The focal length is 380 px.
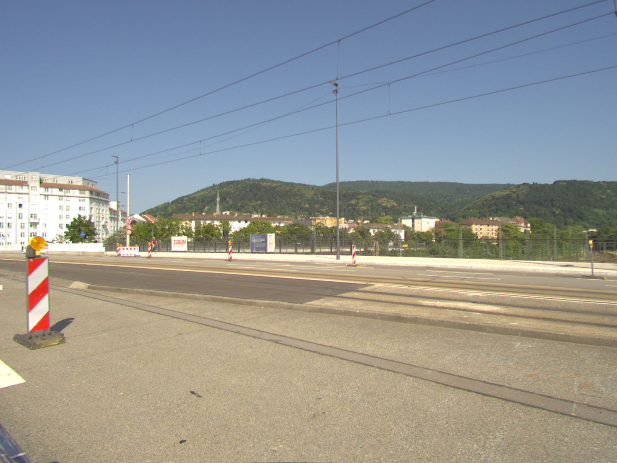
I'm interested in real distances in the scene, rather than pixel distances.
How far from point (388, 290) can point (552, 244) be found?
18.6m

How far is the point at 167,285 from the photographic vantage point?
33.3ft

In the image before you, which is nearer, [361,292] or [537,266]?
[361,292]

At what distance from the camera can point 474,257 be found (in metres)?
25.8

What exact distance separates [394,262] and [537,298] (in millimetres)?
17079

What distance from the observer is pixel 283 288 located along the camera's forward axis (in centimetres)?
951

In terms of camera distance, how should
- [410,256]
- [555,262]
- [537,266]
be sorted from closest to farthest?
1. [537,266]
2. [555,262]
3. [410,256]

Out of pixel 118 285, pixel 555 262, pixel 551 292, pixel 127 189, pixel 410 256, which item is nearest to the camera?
pixel 551 292

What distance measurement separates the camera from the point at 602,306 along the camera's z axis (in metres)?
6.91

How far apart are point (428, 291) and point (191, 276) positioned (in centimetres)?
791

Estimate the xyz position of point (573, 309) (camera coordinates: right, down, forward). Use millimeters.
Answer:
(4517, 1295, 6789)

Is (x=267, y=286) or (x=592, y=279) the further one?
(x=592, y=279)

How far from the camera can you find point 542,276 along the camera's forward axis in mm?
15899

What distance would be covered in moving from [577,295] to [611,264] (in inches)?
629

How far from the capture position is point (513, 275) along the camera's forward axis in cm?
1664

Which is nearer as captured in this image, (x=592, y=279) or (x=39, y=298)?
(x=39, y=298)

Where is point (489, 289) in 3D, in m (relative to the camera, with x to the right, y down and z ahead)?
(4.39, 1.35, 9.56)

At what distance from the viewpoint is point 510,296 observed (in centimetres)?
790

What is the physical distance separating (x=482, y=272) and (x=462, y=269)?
2425 millimetres

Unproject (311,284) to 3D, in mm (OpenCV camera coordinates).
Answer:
(71, 1365, 10197)

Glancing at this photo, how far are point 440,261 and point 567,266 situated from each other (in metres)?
6.81

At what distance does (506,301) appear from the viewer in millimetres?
7528

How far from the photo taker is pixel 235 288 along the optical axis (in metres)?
9.51
